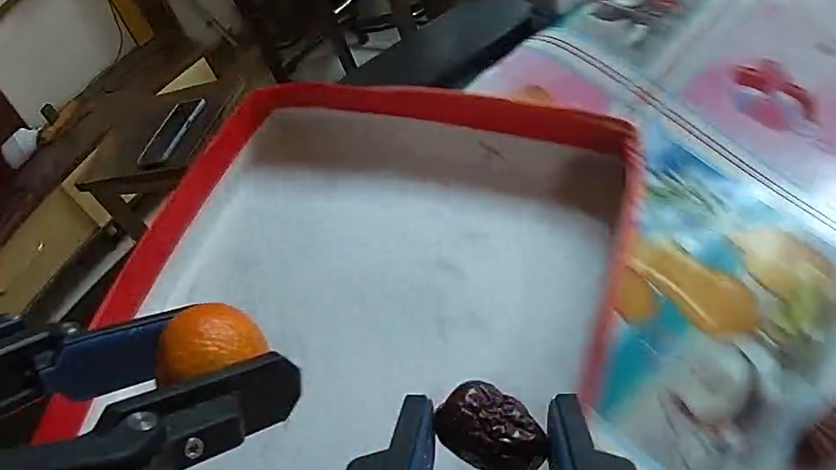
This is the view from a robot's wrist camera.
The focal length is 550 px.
what move in the camera's directions, left/right, up/down and forward/back, gets the red-rimmed white tray located at 402,238 to where the dark round fruit located at 481,421 is? Report lengths in m. Count left and down and forward as positive.

-0.034, +0.048, -0.111

Is the dark round fruit located at 481,421 too wide to be grasped by fingers that can open only to 0.041 m?

No.

